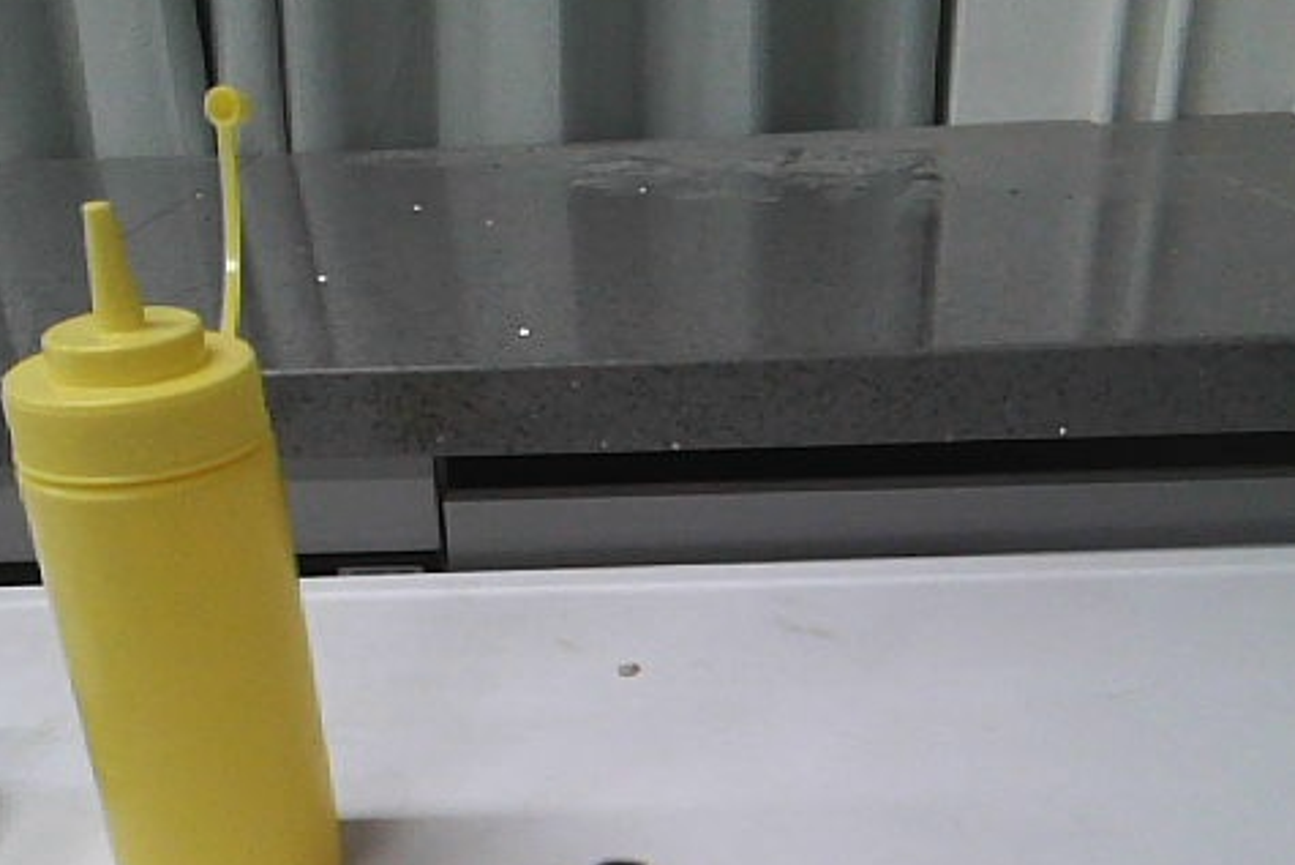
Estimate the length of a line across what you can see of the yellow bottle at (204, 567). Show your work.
Real size ≈ 5.7 cm
Endpoints: (54, 598), (292, 549)
Size in the image = √((292 − 54)² + (598 − 549)²) = 243 px
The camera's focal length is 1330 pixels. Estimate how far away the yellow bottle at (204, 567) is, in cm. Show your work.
Distance = focal length × real size ÷ size in the image = 1330 × 5.7 ÷ 243 = 31.2 cm
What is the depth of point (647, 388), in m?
0.54
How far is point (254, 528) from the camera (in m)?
0.33
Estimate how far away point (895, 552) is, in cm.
57.9
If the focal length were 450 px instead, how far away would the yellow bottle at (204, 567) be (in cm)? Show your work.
Distance = focal length × real size ÷ size in the image = 450 × 5.7 ÷ 243 = 10.6 cm
